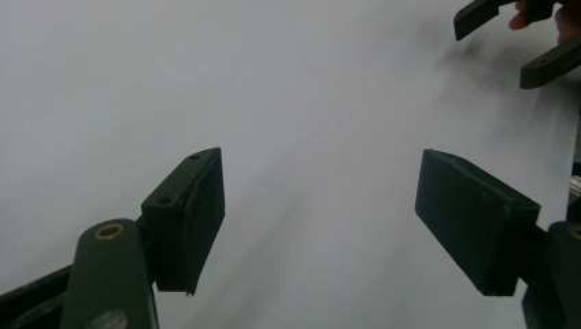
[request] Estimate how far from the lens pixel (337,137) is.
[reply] 21.0 cm
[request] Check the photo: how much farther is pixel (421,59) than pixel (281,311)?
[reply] 12.5 cm
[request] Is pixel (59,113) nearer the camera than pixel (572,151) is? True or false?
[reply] true
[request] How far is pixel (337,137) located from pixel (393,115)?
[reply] 5.5 cm
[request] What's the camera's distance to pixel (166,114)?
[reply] 19.5 cm
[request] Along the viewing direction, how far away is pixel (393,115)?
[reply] 23.1 cm
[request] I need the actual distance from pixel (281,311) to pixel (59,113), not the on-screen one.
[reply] 17.7 cm
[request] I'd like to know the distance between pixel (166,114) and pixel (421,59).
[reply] 22.7 cm
